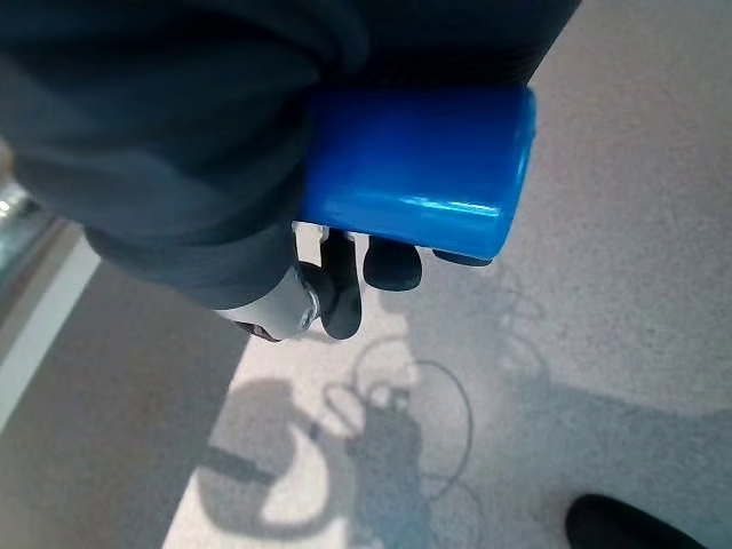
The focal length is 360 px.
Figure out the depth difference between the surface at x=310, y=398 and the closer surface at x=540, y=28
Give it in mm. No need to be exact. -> 338
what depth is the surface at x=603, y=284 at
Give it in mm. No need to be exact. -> 411
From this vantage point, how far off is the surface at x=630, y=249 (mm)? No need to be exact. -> 418
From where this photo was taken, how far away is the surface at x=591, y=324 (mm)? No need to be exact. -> 400
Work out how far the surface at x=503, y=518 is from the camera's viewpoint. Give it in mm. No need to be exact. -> 357
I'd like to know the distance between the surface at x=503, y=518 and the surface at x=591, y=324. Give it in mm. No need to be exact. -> 224
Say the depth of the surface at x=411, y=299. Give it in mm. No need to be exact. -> 430
